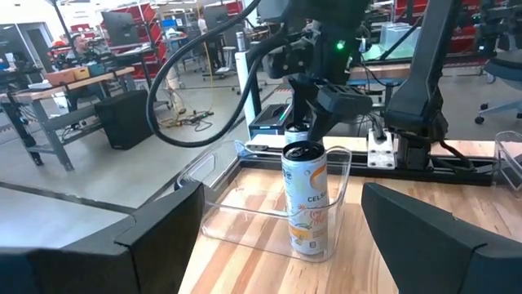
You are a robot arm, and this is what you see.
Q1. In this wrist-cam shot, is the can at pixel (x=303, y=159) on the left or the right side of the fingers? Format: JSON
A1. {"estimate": "right"}

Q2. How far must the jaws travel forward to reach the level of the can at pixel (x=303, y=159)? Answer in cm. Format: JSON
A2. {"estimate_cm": 20.4}

